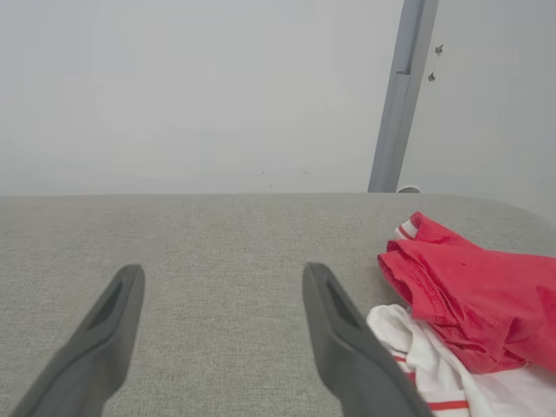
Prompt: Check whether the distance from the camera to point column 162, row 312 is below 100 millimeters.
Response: no

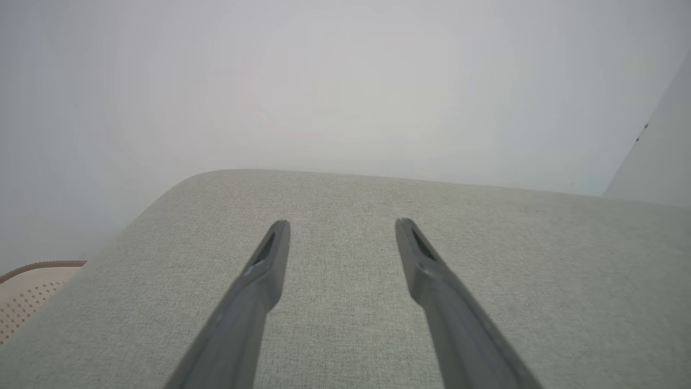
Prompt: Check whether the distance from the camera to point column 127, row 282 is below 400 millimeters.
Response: yes

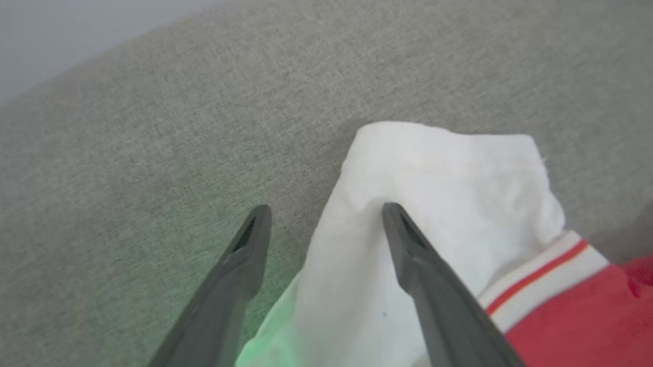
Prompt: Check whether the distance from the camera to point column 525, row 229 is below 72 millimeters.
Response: no

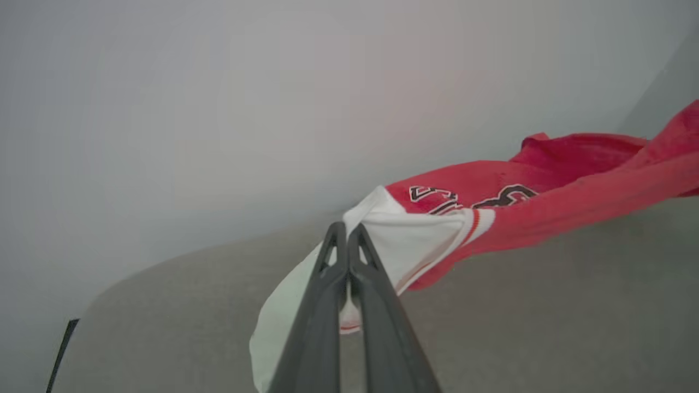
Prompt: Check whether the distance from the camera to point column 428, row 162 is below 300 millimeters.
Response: no

